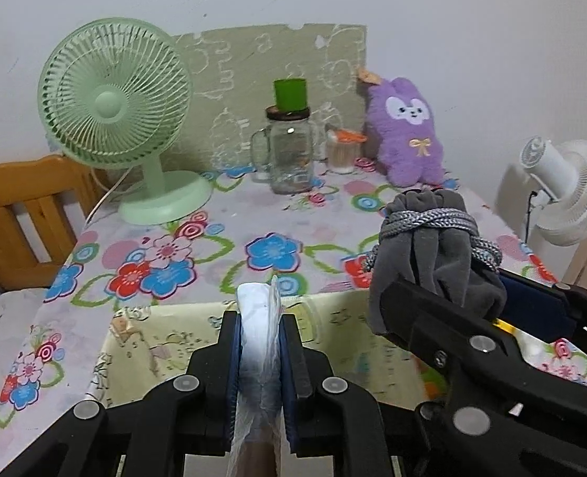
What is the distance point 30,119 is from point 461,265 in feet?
2.526

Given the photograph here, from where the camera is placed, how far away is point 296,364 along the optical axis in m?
0.091

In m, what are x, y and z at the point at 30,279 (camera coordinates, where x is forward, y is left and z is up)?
(0.664, 0.712, -0.115)

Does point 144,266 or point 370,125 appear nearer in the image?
point 144,266

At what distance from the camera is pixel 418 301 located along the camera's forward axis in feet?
0.318

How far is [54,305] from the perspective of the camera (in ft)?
1.095

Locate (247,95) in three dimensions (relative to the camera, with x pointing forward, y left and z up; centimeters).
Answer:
(57.5, 8.3, 27.4)

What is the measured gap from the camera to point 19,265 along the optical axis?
25.55 inches

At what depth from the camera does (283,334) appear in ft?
0.354

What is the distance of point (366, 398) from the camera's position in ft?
0.245

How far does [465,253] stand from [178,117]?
39.7cm

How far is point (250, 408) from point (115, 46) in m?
0.401

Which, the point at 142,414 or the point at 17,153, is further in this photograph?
the point at 17,153

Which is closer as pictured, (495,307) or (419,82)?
(495,307)

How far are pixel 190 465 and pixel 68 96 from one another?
426 mm

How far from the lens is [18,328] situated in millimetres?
374

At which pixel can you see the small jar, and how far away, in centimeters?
(341,151), 58.3 centimeters

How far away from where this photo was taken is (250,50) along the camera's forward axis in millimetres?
525
